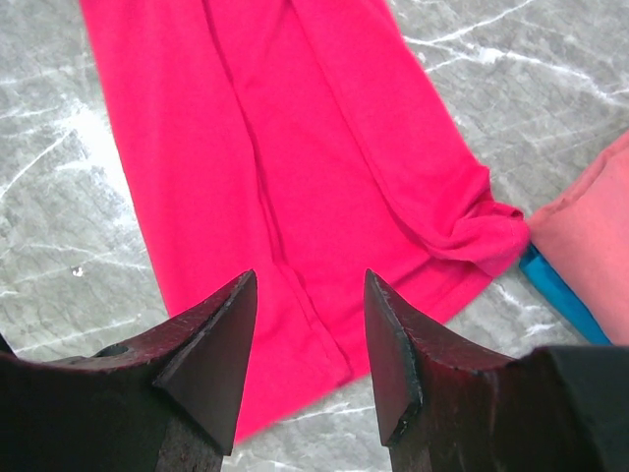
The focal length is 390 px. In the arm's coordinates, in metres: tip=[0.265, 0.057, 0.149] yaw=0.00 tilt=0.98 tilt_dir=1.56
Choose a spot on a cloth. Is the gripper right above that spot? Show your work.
Cloth: at (291, 147)
Spot straight below the gripper: (315, 277)
Error right in the picture ≈ -0.019 m
Error up in the picture ≈ 0.097 m
Picture right, in the arm's axes = (cos(yaw), sin(yaw)) = (cos(0.00), sin(0.00)) = (1.000, 0.000)
Picture up, in the arm's axes = (-sin(yaw), cos(yaw)) = (0.000, 1.000)
Move = error right × picture right + error up × picture up = -0.019 × (1.000, 0.000) + 0.097 × (0.000, 1.000) = (-0.019, 0.097) m
New position = tip + move = (0.265, 0.057) + (-0.019, 0.097) = (0.246, 0.154) m
Length of the move = √((-0.019)² + 0.097²) = 0.099 m
Lined up (within 0.02 m)? 0.099 ≥ 0.02, so no
